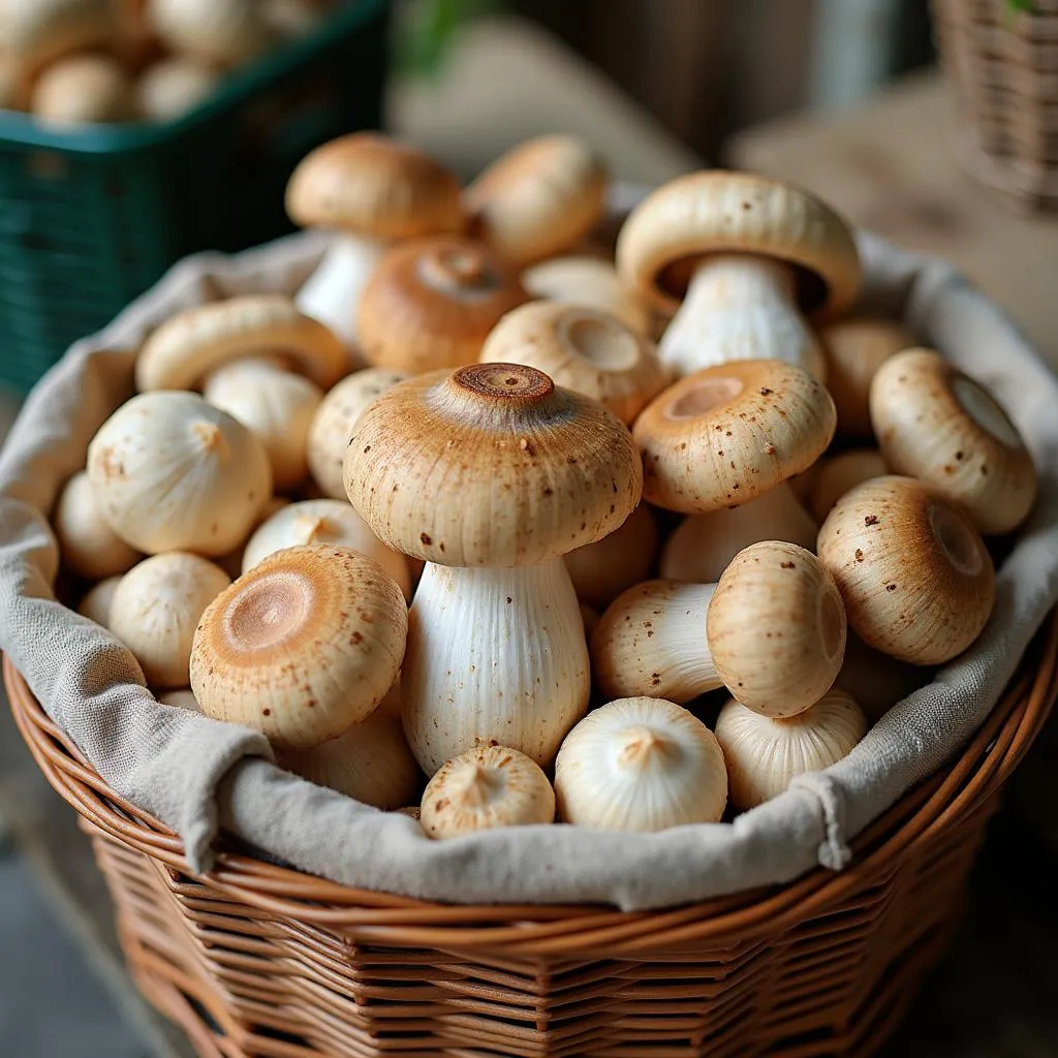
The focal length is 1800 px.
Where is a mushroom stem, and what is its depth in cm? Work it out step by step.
Location: (494, 662)
Edges: (431, 775), (554, 559)
Size in pixels = √((554 − 431)² + (775 − 559)²) = 249 px
True size ≈ 6.0 cm
Depth = focal length × true size / size in pixels = 1800 × 6.0 / 249 = 43.4 cm
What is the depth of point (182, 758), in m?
0.401
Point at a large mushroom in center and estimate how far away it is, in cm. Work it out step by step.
Location: (491, 545)
Edges: (488, 364), (497, 742)
Size in pixels = √((497 − 488)² + (742 − 364)²) = 378 px
True size ≈ 8.8 cm
Depth = focal length × true size / size in pixels = 1800 × 8.8 / 378 = 41.9 cm
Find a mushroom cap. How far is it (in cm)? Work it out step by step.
Location: (491, 468)
Edges: (345, 464), (642, 472)
Size in pixels = √((642 − 345)² + (472 − 464)²) = 297 px
True size ≈ 6.7 cm
Depth = focal length × true size / size in pixels = 1800 × 6.7 / 297 = 40.6 cm
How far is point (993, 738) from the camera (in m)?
0.433
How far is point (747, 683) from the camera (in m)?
0.409
